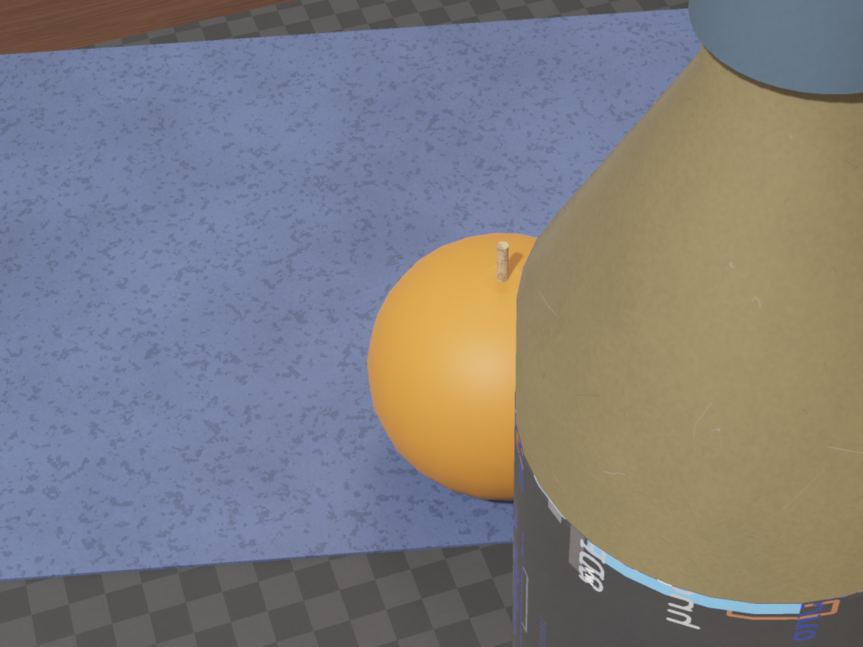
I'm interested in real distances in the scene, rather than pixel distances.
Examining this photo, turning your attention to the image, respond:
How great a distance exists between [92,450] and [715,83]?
0.247 meters

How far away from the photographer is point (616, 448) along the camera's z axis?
20.5 cm

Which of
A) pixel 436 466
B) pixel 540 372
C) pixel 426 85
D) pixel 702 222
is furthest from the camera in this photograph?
pixel 426 85

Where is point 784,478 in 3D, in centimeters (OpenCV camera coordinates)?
(4.4, 1.9, 19.8)

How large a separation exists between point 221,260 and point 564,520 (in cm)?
23.3

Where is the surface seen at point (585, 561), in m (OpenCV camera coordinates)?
(0.022, 0.034, 0.227)

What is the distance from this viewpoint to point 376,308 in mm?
426

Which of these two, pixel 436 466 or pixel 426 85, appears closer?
pixel 436 466

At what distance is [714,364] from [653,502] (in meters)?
0.022

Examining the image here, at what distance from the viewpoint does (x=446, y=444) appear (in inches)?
13.74

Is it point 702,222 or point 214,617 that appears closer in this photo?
point 702,222

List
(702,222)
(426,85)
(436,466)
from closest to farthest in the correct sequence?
(702,222) → (436,466) → (426,85)

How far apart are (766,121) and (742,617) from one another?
72 millimetres

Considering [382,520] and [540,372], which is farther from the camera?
[382,520]

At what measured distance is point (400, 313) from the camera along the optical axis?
0.356 m

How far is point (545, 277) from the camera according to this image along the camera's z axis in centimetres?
21.8

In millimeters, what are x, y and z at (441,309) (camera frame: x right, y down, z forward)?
(2, -3, 349)

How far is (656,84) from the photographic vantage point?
48.7 centimetres

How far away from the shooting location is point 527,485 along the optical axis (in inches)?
9.28

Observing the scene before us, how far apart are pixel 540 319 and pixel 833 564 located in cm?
5.0

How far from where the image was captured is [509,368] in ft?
1.119

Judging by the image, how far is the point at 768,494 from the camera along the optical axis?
19.9 cm

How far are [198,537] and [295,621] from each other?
0.034 m
